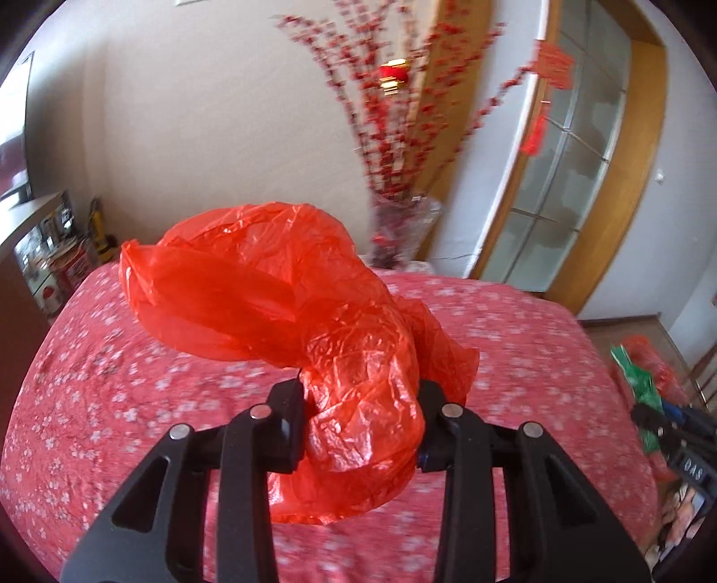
Compare the surface at (524, 346) with the surface at (352, 91): which one is closer to the camera? Format: JSON Answer: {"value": "surface at (524, 346)"}
Compare the surface at (586, 229) with the surface at (548, 168): which one is closer to the camera? Format: JSON Answer: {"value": "surface at (548, 168)"}
Compare the surface at (266, 280) with the surface at (321, 58): which one is closer to the camera? Format: JSON Answer: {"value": "surface at (266, 280)"}
How far apart, point to point, are the surface at (586, 229) and the surface at (352, 91)? Use inches. Format: JSON Answer: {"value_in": 60.4}
Find the distance between the surface at (437, 456) and the camera. Use inches. Format: JSON Answer: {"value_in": 2.4}
